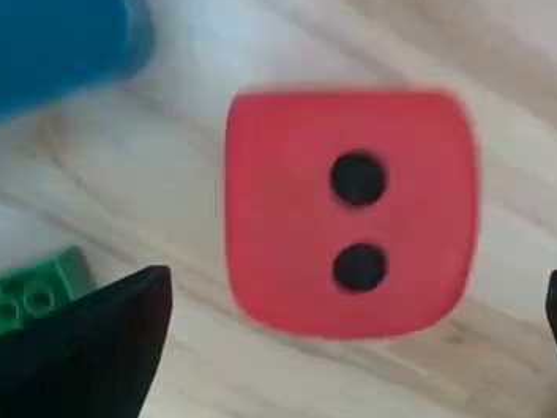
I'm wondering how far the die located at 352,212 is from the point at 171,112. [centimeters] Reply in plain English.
approx 11.3 cm
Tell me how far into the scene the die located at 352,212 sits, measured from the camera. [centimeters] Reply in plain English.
About 15.6 cm.
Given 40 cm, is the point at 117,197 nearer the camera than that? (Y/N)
Y.
